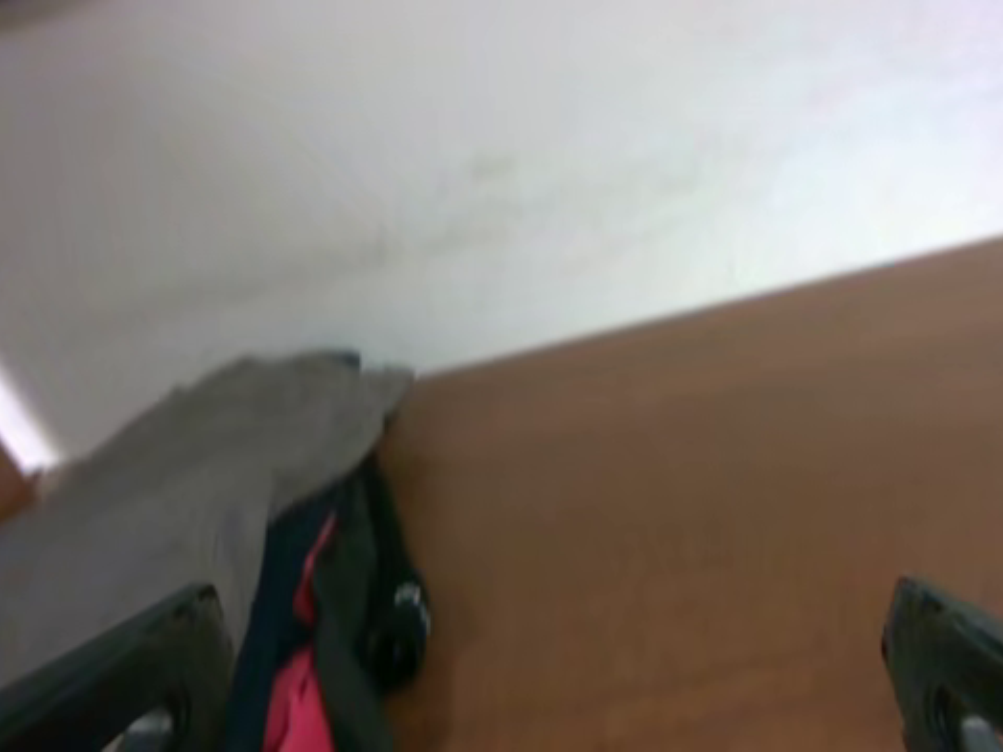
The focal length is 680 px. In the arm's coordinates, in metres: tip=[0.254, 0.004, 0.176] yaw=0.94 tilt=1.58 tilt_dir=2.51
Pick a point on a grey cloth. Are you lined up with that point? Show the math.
Grey cloth: pixel (149, 523)
Spot straight below the gripper: below the picture
Gap right in the picture: about -0.240 m
Gap up in the picture: about 0.210 m
Picture right, in the arm's axes = (cos(yaw), sin(yaw)) = (cos(0.94), sin(0.94)) = (0.590, 0.808)
Picture up, in the arm's axes = (-sin(yaw), cos(yaw)) = (-0.808, 0.590)
Move = gap right * picture right + gap up * picture up = -0.240 * (0.590, 0.808) + 0.210 * (-0.808, 0.590) = (-0.311, -0.070) m
Goal = tip + move = (0.254, 0.004) + (-0.311, -0.070) = (-0.057, -0.066) m
Distance to move = sqrt((-0.311)^2 + (-0.070)^2) = 0.319 m
Lined up (within 0.02 m)? 0.319 >= 0.02, so no
